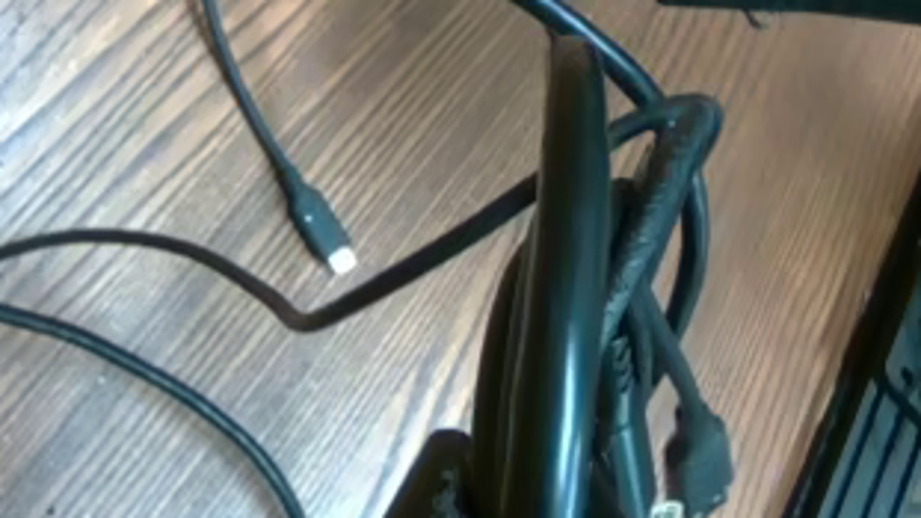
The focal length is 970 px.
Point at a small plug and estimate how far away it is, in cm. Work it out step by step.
Location: (309, 214)
Opposite edges: (291, 185), (348, 271)
Span in the image = sqrt((348 - 291)**2 + (271 - 185)**2) = 103 px
Physical span ~ 3.7 cm
Distance = focal length * physical span / span in the image = 970 * 3.7 / 103 = 34.8 cm
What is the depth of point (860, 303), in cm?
51.1
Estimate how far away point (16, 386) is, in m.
0.280
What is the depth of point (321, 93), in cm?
34.8
